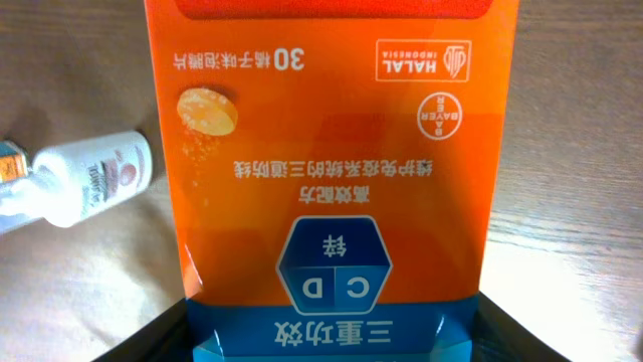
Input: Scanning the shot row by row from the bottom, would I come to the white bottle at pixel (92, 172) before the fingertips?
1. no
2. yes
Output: 1
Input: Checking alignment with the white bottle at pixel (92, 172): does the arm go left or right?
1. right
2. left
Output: 2
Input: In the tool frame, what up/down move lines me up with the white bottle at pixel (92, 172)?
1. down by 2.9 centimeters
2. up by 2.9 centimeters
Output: 1
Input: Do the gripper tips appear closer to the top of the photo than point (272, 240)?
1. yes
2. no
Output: 2
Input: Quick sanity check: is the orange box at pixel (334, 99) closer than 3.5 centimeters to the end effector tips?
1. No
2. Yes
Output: 1
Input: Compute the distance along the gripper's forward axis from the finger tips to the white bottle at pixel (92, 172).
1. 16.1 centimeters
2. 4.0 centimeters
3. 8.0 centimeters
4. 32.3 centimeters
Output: 1
